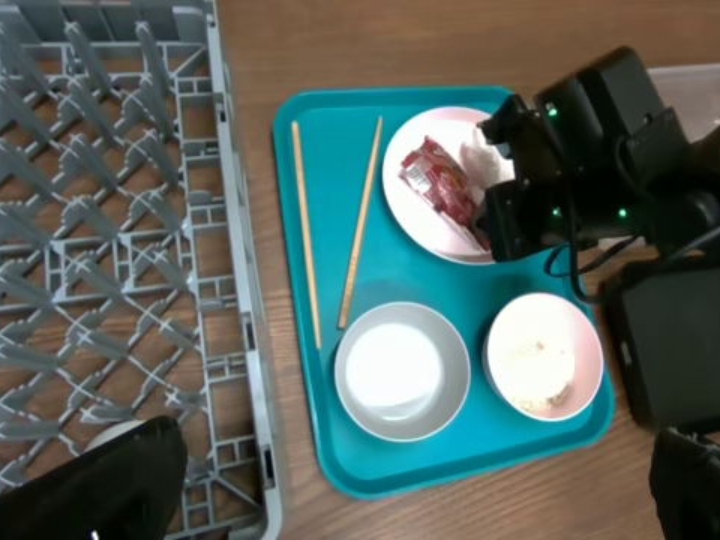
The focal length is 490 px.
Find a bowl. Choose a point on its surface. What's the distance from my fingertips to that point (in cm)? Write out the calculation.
Where the fingertips would meet: pixel (415, 444), depth: about 9.5 cm
Bowl: pixel (404, 368), depth: about 46.5 cm
Forward = object depth - fingertip depth = 46.5 - 9.5 = 37.0 cm
Right of the fingertips: about -1.4 cm
Down from the fingertips: about 5.8 cm
Total distance = sqrt(forward^2 + right^2 + down^2) = sqrt(37.0^2 + (-1.4)^2 + 5.8^2) = 37.5 cm
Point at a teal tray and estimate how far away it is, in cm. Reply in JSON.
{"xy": [489, 440], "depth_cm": 47.1}
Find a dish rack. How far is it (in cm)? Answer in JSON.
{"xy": [53, 171], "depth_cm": 43.8}
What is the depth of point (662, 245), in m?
0.30
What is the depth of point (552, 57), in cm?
63.6
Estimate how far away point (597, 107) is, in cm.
30.8
